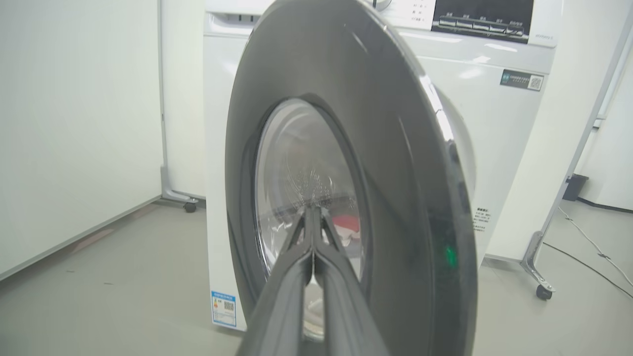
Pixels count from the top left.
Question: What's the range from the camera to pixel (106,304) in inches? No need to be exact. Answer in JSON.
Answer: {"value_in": 26}

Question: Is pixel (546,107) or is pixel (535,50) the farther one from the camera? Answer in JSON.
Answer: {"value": "pixel (546,107)"}

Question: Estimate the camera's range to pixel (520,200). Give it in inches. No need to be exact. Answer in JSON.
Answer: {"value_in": 38}

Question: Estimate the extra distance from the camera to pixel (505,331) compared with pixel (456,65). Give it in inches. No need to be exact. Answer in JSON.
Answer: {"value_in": 15}

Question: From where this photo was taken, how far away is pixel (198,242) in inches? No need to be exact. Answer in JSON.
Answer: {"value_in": 40}

